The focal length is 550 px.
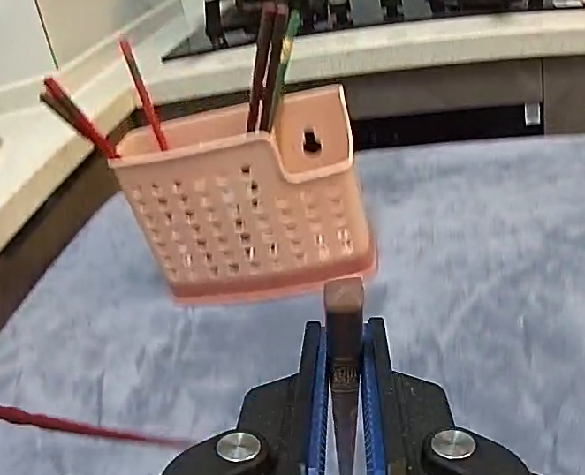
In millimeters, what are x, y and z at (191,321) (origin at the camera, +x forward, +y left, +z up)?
(454, 86, -71)

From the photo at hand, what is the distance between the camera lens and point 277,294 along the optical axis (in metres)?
0.45

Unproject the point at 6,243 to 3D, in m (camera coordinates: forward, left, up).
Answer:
(0.604, 0.350, -0.011)

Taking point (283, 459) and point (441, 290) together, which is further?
point (441, 290)

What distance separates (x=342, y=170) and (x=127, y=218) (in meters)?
0.34

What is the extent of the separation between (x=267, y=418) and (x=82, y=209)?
0.74 meters

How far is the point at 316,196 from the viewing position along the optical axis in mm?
403

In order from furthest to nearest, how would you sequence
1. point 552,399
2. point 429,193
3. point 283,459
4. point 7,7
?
point 7,7 > point 429,193 > point 552,399 > point 283,459

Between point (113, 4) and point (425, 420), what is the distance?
1.18m

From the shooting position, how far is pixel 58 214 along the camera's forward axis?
0.71 metres

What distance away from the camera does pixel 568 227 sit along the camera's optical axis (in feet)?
1.39

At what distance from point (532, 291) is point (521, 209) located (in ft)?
0.36

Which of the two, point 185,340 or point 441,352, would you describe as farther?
point 185,340

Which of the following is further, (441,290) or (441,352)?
(441,290)

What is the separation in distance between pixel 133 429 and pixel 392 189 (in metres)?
0.34

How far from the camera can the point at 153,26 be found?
1206 mm

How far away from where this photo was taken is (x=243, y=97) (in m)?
0.86

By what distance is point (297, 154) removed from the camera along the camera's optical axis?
447mm

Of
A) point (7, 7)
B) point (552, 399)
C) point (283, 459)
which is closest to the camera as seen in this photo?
point (283, 459)

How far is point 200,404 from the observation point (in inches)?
14.83

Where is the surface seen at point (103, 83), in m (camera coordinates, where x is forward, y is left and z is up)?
(0.934, 0.350, 0.275)

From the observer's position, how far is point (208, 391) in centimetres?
38.5

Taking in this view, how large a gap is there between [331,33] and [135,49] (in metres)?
0.49
